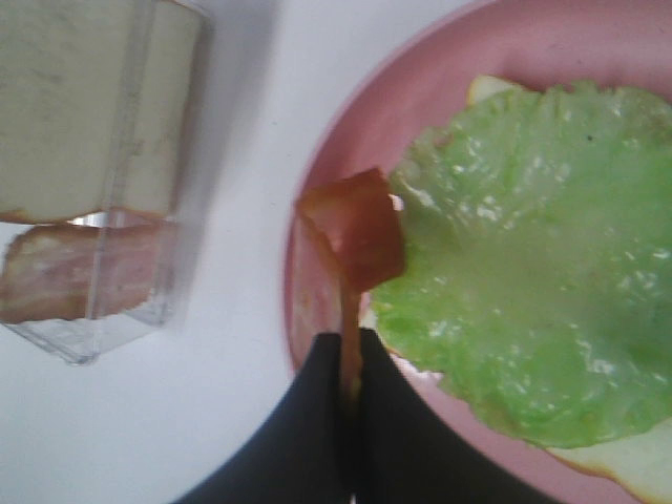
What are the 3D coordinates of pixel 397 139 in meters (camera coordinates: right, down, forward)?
(0.024, -0.037, 0.207)

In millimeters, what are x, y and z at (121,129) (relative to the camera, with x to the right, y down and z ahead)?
(-94, -45, 230)

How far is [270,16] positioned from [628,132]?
0.545ft

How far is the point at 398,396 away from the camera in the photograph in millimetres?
88

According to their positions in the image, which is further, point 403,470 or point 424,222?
point 424,222

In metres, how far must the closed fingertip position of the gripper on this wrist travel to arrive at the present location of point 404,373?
0.105

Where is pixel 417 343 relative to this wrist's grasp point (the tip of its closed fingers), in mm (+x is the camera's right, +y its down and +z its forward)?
(29, 9, 71)

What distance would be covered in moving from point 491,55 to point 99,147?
0.527 ft

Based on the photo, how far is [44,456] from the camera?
347mm

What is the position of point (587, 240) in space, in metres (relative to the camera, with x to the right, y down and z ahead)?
(0.076, 0.002, 0.160)

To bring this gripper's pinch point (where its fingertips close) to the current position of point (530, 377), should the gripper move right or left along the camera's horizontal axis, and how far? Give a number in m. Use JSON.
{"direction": "right", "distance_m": 0.062}

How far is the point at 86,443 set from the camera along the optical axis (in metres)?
0.326

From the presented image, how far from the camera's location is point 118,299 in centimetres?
25.6

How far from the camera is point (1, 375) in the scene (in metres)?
0.368

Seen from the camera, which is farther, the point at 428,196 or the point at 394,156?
the point at 394,156

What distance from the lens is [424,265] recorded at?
0.605 feet

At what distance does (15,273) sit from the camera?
0.209 meters

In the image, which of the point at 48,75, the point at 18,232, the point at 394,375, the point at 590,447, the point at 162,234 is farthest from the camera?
the point at 162,234

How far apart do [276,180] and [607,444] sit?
0.169 meters

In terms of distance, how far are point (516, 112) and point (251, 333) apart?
161mm

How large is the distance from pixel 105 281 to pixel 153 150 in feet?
0.215

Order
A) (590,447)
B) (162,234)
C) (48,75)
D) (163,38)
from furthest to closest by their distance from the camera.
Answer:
(162,234), (163,38), (48,75), (590,447)

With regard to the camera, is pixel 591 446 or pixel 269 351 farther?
pixel 269 351

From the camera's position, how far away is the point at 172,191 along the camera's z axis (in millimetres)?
273

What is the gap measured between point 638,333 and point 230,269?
181mm

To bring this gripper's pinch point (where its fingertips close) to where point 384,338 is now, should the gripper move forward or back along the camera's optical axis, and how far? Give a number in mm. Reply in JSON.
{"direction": "forward", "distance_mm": 78}

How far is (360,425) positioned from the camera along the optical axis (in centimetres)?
8.9
